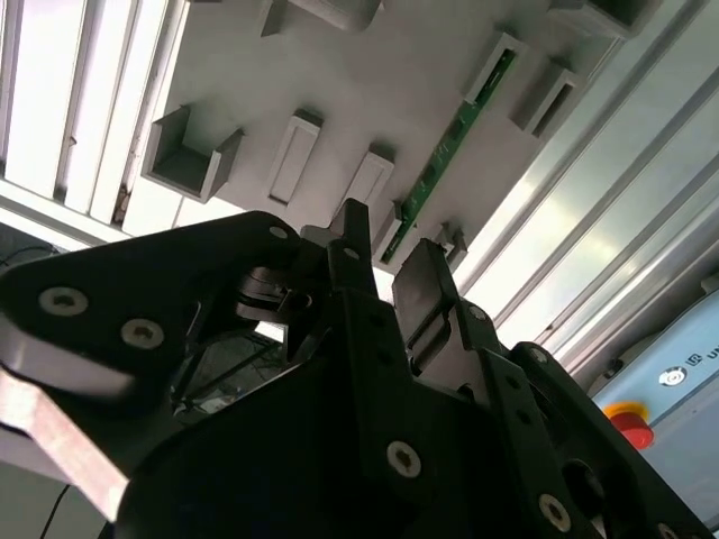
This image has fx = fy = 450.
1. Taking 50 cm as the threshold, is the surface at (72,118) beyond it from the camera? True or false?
false
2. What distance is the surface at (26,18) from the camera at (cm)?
25
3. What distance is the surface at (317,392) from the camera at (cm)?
8
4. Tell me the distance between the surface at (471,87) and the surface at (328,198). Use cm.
11
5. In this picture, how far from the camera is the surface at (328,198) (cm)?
28
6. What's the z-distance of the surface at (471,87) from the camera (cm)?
23
